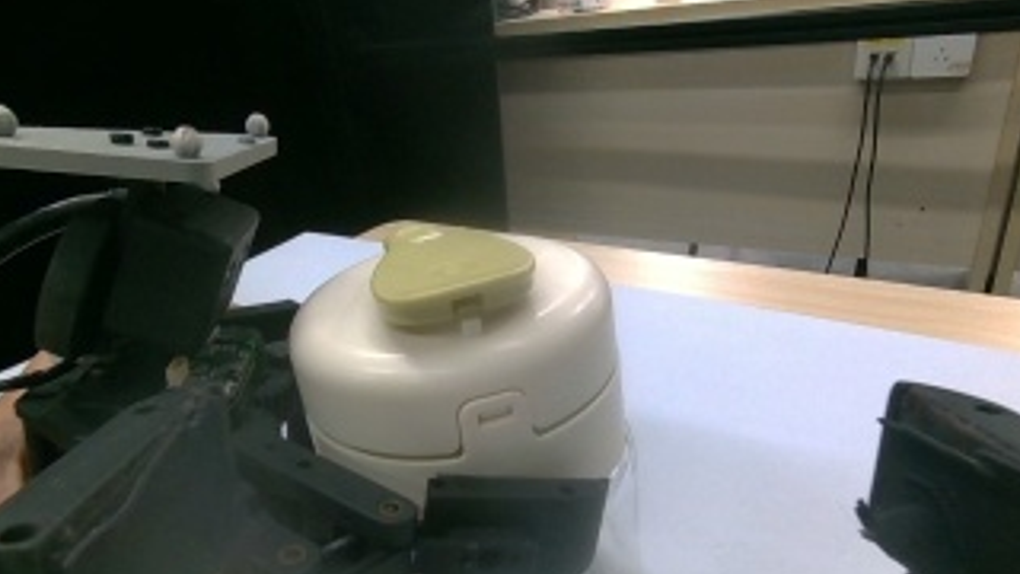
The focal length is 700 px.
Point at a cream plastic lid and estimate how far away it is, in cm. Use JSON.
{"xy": [409, 355], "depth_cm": 13.9}
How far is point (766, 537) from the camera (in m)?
0.23
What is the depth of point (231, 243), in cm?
14.4
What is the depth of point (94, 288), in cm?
14.2
